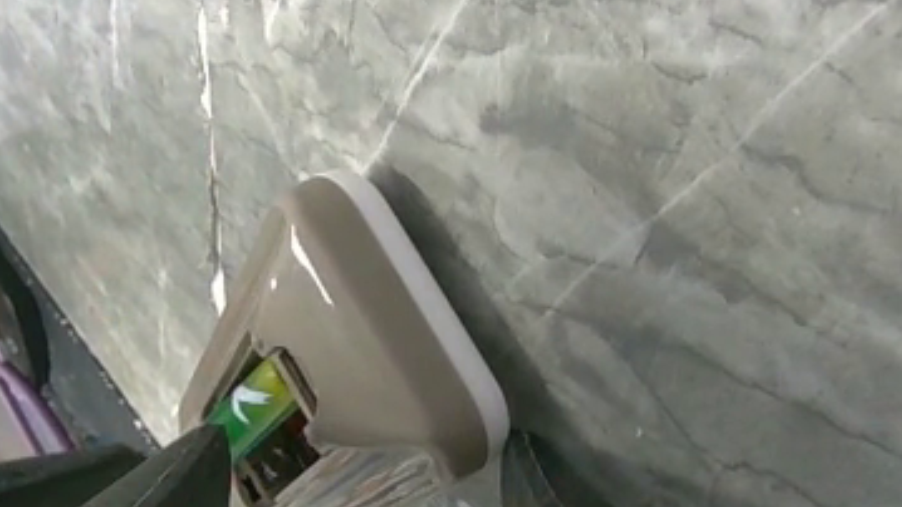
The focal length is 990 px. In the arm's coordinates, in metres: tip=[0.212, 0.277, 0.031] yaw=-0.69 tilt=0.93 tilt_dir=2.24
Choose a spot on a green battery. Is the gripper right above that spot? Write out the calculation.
Green battery: pixel (247, 412)
Spot straight below the gripper: (362, 453)
Offset right in the image ≈ -0.028 m
Offset up in the image ≈ -0.010 m (measured parallel to the ground, though from here the point appears above the landing spot)
Image right, in the arm's axes = (cos(yaw), sin(yaw)) = (cos(-0.69), sin(-0.69)) = (0.771, -0.637)
Image up, in the arm's axes = (-sin(yaw), cos(yaw)) = (0.637, 0.771)
Move = offset right · image right + offset up · image up = -0.028 · (0.771, -0.637) + (-0.010) · (0.637, 0.771) = (-0.028, 0.010) m
Goal = tip + move = (0.212, 0.277) + (-0.028, 0.010) = (0.184, 0.287) m
Distance to move = √((-0.028)² + 0.010²) = 0.030 m
Lined up (within 0.02 m)? 0.030 ≥ 0.02, so no
